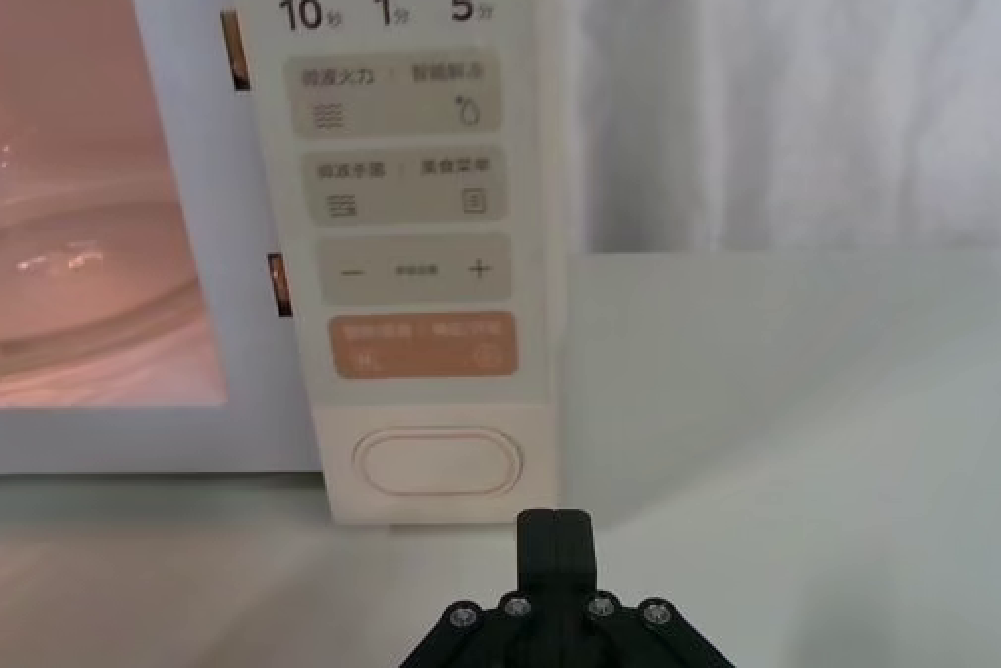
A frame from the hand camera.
> camera to the button at 437,460 distance pls
A: 112.9 cm
B: 54.7 cm
C: 26.5 cm
C
> What is the maximum extent of the button at 437,460?
A: 9.1 cm
B: 2.3 cm
C: 5.8 cm
D: 3.6 cm
C
